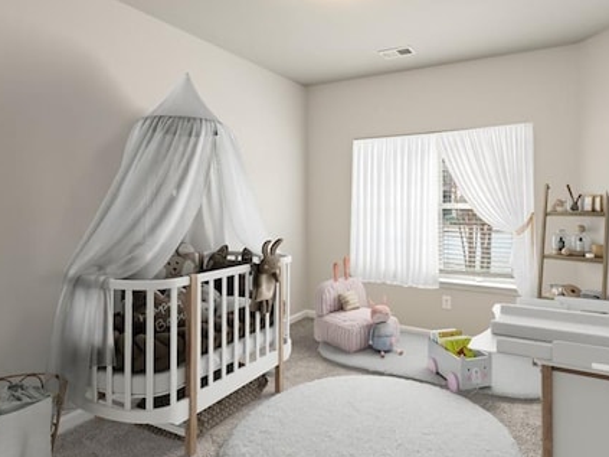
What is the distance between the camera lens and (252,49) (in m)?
3.58

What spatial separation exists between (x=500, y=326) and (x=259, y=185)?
8.74 ft

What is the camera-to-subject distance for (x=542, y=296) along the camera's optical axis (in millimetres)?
3205

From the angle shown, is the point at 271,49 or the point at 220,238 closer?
the point at 220,238

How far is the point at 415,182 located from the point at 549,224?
1.28 meters

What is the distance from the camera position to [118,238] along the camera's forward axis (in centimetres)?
242

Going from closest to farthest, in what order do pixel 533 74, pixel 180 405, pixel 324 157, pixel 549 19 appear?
1. pixel 180 405
2. pixel 549 19
3. pixel 533 74
4. pixel 324 157

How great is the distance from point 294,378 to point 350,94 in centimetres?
289

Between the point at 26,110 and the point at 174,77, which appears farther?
the point at 174,77

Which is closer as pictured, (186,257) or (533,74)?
(186,257)

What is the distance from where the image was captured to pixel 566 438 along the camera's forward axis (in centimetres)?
164

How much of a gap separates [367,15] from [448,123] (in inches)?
57.1

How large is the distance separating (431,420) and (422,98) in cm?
289

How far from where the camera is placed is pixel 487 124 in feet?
11.8

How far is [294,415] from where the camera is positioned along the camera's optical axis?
254cm

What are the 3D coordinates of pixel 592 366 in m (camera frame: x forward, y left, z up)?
(1.55, -1.16, -0.55)

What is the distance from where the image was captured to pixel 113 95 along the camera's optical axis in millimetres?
2843

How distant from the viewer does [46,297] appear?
259cm

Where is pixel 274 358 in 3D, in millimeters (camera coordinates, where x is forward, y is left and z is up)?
(2859, 183, -872)

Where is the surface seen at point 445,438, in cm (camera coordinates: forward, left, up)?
(219, -78, -113)

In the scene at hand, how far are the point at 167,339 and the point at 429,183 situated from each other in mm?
2778

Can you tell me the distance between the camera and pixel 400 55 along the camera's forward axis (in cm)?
356

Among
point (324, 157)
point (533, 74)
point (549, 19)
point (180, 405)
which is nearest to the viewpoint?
point (180, 405)
